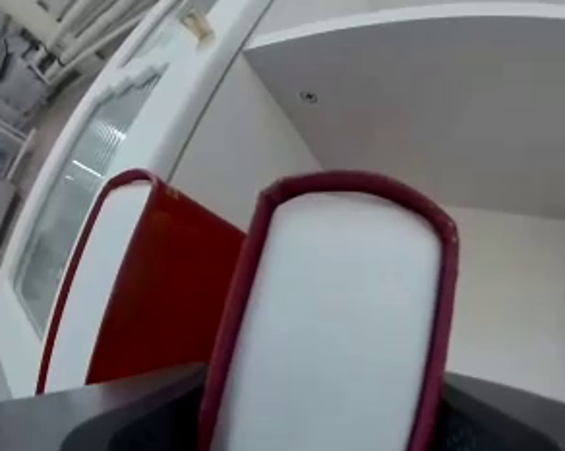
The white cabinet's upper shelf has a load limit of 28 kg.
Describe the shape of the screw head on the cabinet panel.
The screw head is round.
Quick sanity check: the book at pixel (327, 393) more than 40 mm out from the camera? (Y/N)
Y
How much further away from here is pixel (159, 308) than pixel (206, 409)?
50 mm
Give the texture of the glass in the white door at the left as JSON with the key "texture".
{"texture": "ribbed"}
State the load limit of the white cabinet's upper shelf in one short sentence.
The upper shelf's load limit is 28 kg.
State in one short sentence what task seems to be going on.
The gripper seems to be putting a book into a white cabinet or taking one out.
